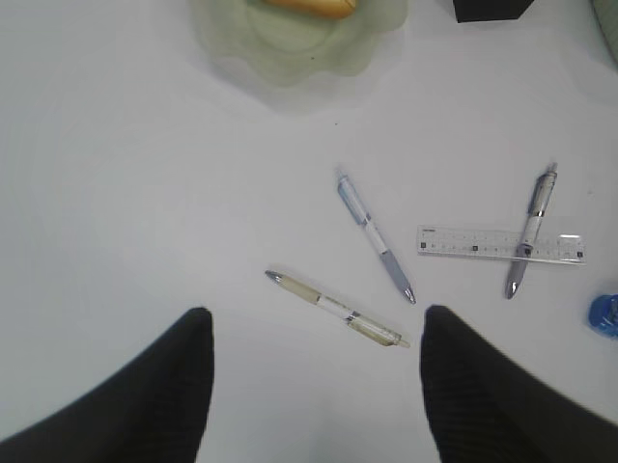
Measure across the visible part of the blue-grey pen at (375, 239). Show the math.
Actual size ≈ 14.5 cm
Endpoints: (337, 174), (412, 303)
Size in the image = √((412 - 337)² + (303 - 174)²) = 149 px
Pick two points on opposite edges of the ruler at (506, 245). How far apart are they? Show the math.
Actual size ≈ 17.3 cm
Endpoints: (417, 240), (584, 250)
Size in the image = √((584 - 417)² + (250 - 240)²) = 167 px
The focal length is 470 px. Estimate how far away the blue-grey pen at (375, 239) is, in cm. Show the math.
Distance = focal length · actual size / size in the image = 470 · 14.5 / 149 = 45.7 cm
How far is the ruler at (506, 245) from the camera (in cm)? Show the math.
Distance = focal length · actual size / size in the image = 470 · 17.3 / 167 = 48.7 cm
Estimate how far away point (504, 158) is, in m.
0.493
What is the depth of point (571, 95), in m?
0.511
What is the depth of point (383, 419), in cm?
44.0
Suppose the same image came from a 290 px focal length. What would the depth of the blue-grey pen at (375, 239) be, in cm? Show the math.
Distance = focal length · actual size / size in the image = 290 · 14.5 / 149 = 28.2 cm
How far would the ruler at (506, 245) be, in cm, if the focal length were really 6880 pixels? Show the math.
Distance = focal length · actual size / size in the image = 6880 · 17.3 / 167 = 712.7 cm
